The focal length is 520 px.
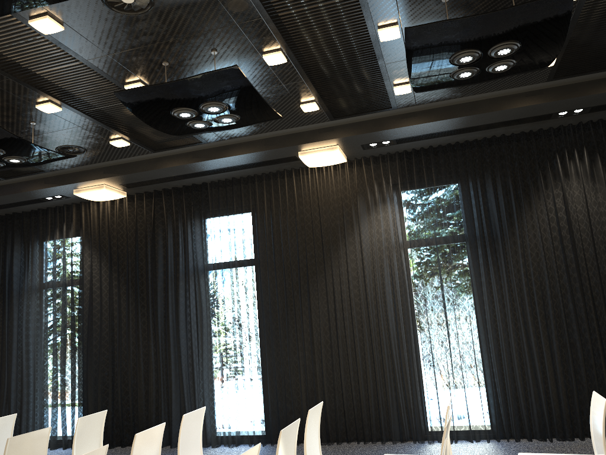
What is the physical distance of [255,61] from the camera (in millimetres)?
4439

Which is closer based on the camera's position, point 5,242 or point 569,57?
point 569,57

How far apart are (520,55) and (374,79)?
58.5 inches

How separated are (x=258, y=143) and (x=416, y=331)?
9.49ft

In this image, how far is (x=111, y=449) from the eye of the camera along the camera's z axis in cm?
710

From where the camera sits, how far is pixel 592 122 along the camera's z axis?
5979 mm

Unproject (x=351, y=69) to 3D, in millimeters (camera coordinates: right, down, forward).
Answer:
(437, -1435, 4757)

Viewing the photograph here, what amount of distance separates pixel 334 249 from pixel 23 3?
14.9 ft

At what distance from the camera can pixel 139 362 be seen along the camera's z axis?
278 inches

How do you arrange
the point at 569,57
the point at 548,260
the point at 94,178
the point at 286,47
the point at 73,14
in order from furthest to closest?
the point at 94,178 > the point at 548,260 > the point at 569,57 > the point at 286,47 > the point at 73,14

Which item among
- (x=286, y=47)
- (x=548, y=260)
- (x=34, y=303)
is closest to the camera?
(x=286, y=47)

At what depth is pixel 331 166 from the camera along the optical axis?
266 inches

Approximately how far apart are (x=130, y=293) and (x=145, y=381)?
1210 millimetres

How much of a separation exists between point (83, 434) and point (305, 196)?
3.78 meters

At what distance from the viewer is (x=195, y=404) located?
6.76m

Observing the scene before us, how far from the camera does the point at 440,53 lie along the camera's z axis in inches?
147

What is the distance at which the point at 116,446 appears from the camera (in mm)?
7066

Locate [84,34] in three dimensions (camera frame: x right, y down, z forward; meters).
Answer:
(-1.60, -1.41, 3.83)

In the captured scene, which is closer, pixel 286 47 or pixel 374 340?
pixel 286 47

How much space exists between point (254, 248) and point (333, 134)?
6.18 feet

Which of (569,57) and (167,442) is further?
(167,442)

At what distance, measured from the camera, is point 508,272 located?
20.0 feet

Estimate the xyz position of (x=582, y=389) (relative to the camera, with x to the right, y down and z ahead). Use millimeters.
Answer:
(2999, 1740, 5641)
